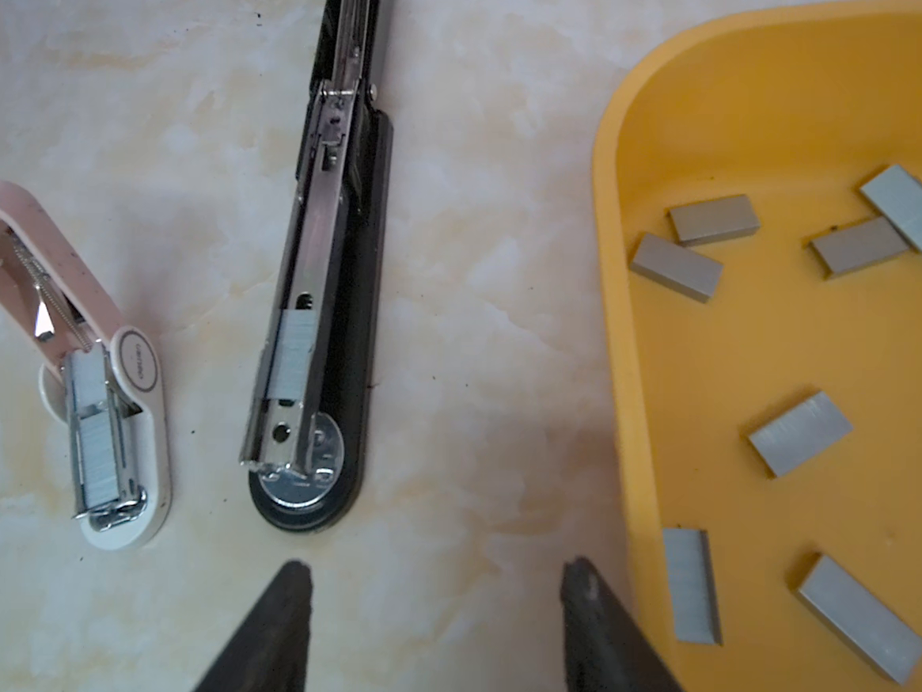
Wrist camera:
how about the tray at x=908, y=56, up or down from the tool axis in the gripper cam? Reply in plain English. In the camera picture, the vertical way to aim at the tray at x=908, y=56 is up.
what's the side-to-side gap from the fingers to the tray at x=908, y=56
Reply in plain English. The lateral move that lines the hand up with the tray at x=908, y=56 is 0.134 m to the right.
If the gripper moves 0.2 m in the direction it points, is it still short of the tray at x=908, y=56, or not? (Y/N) N
